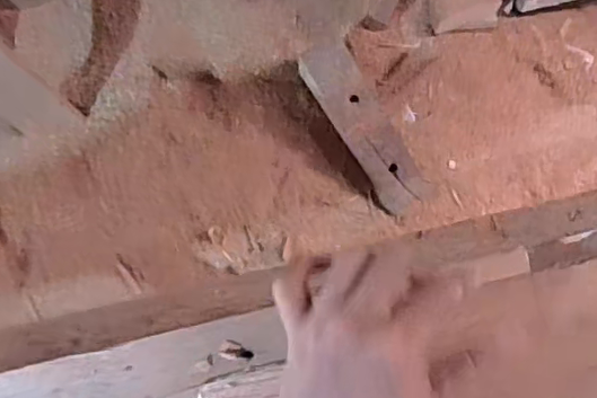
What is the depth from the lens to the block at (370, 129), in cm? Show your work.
Edge pixels: (313, 47), (410, 208)
Physical span parallel to the image plane ≈ 31.5 cm
Apparent span = √((410 − 313)² + (208 − 47)²) = 188 px
Focal length ≈ 640 px
Depth = focal length × physical span / apparent span = 640 × 31.5 / 188 = 107.2 cm
